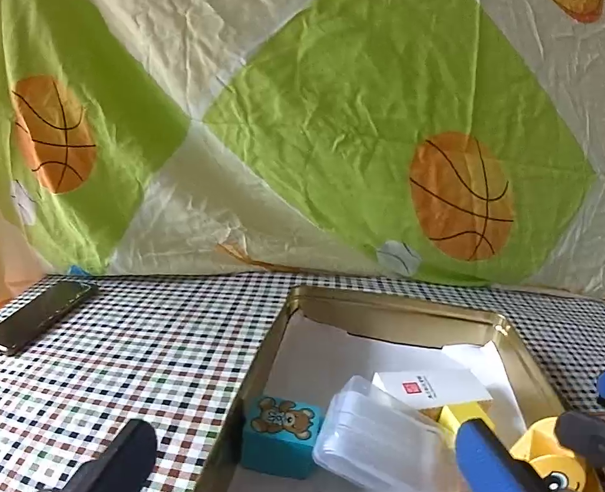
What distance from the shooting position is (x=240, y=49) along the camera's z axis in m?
0.35

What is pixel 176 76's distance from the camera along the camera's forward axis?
363 millimetres

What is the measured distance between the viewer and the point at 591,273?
0.44m

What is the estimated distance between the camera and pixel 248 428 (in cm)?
16.4

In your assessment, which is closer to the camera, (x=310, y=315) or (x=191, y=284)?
(x=310, y=315)

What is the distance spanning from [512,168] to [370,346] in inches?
11.71

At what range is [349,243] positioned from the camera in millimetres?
444

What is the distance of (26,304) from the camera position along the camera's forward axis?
0.34m

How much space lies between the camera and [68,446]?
0.17 metres

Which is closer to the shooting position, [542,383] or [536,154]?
[542,383]

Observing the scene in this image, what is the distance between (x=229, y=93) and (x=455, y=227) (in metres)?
0.30

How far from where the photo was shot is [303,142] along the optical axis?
390 mm

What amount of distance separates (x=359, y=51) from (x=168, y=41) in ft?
0.69

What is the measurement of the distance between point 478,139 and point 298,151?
214 millimetres

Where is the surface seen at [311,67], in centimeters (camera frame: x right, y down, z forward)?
(1.0, -19.7, 36.0)

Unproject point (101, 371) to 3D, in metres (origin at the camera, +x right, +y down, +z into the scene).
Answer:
(-0.170, 0.097, 0.254)

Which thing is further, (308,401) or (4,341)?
(4,341)
